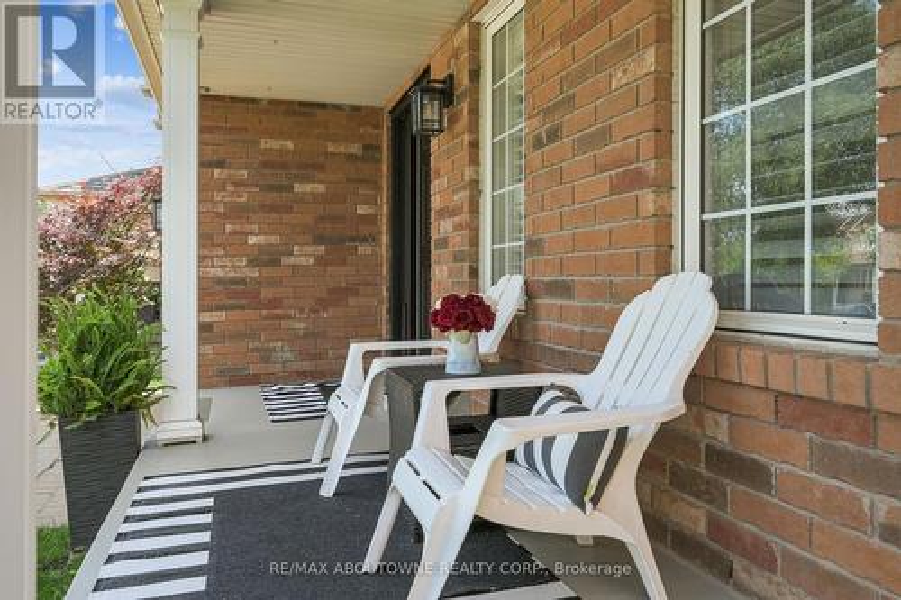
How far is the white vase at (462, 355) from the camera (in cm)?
259.0
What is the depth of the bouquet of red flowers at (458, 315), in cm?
258.0
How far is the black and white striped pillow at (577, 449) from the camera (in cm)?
169.1
